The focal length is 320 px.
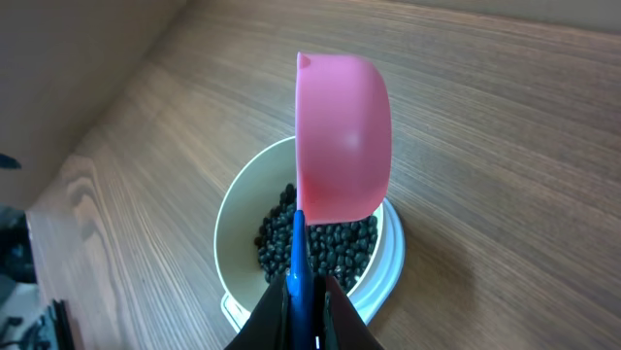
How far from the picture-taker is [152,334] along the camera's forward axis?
0.437 metres

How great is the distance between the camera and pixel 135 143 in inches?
26.31

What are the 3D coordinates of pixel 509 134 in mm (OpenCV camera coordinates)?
(201, -39, 310)

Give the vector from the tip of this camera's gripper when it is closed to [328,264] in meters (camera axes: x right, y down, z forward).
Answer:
(0.020, 0.049, 0.197)

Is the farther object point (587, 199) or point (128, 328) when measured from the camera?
point (128, 328)

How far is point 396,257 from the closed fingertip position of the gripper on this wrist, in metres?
0.222

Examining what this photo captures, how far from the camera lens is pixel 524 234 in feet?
0.893

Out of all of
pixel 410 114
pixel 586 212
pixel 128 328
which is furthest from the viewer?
pixel 128 328

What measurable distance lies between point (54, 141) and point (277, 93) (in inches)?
25.53

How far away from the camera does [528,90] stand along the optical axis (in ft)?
1.039

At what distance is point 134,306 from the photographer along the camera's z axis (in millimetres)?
477

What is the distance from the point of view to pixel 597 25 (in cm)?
30.6

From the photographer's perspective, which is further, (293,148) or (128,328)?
(128,328)

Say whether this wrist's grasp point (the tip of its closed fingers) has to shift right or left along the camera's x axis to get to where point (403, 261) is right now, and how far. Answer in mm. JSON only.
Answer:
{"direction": "right", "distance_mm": 92}

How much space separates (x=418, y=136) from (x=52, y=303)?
67.5 cm

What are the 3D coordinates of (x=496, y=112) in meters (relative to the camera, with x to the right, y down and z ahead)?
(0.196, -0.064, 0.324)

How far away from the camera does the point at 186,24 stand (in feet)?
2.534

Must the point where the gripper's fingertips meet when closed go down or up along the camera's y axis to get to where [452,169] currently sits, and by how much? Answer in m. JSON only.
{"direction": "up", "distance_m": 0.040}

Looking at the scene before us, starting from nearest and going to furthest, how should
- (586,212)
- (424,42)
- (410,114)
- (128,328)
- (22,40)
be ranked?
1. (586,212)
2. (410,114)
3. (424,42)
4. (128,328)
5. (22,40)

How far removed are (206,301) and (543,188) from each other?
40.2cm

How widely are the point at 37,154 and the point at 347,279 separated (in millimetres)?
865

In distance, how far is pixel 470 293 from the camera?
275 millimetres

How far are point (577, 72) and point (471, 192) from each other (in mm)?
154

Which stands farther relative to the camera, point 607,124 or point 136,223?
point 136,223

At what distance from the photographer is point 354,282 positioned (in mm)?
282

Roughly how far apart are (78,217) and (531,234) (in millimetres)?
794

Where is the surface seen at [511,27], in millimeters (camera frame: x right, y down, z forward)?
(231, -166, 352)
